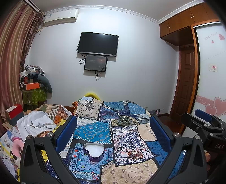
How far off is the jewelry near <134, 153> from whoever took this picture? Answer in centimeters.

29.4 centimeters

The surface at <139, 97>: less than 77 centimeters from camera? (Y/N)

N

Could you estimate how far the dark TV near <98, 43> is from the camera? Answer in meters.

1.406 meters

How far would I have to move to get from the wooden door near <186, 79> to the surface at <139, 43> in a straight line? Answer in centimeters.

138.6 centimeters

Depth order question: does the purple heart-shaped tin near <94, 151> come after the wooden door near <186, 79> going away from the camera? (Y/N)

N

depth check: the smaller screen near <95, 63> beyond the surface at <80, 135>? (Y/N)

Y

